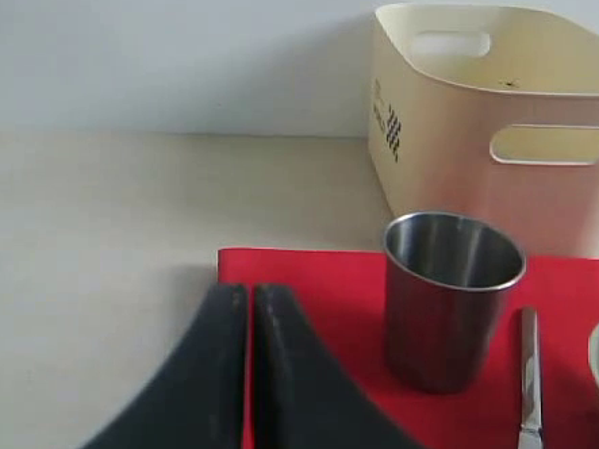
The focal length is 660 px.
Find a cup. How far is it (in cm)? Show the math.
Position in the image: (454, 267)
Edges: (454, 214), (454, 391)
Apparent span = 391 - 214 = 177 px
True span: about 10.3 cm
Depth = focal length * true span / apparent span = 660 * 10.3 / 177 = 38.4 cm
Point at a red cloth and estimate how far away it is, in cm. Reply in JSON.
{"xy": [469, 428], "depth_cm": 35.8}
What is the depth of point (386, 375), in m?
0.391
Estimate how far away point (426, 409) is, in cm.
36.9
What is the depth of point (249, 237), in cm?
53.5
